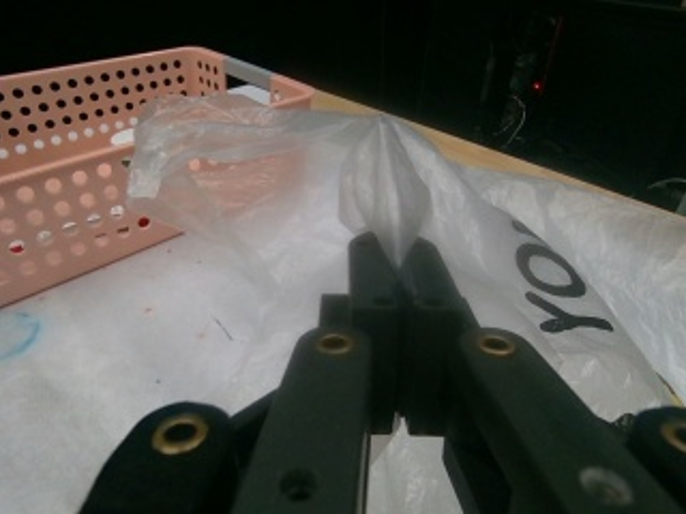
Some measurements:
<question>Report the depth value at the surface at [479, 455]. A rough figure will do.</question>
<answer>about 7 centimeters</answer>
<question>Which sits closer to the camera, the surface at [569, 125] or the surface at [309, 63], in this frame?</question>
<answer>the surface at [309, 63]</answer>
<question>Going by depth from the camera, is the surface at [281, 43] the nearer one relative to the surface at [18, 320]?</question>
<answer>no</answer>
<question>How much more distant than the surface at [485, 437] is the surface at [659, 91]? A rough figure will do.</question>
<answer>about 140 centimeters</answer>
